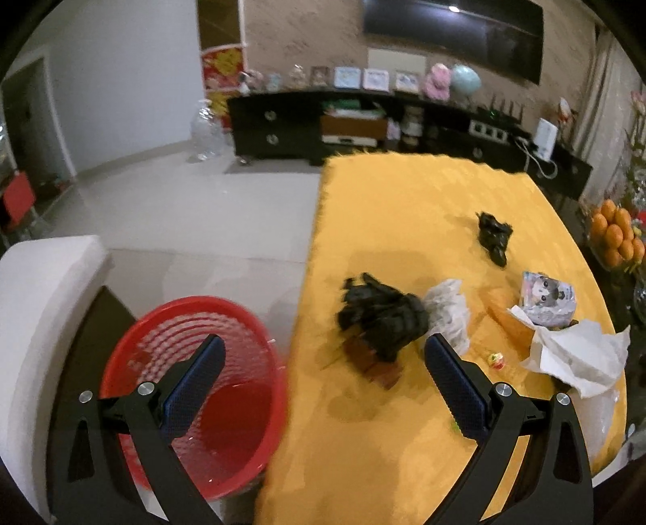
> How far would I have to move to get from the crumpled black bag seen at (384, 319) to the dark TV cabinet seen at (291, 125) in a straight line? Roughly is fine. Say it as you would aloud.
one thousand two hundred sixty-six millimetres
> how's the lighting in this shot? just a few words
bright and fairly even indoors
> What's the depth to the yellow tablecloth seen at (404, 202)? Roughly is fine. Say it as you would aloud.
three hundred seventy-four millimetres
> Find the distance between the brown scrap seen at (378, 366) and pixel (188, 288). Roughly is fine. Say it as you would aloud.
seven hundred seventy-one millimetres
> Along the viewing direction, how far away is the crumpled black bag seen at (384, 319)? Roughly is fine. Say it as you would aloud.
one hundred seventy-seven millimetres
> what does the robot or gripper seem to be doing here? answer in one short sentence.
it seems to be clearing trash off the table into a basket.
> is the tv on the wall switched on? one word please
no
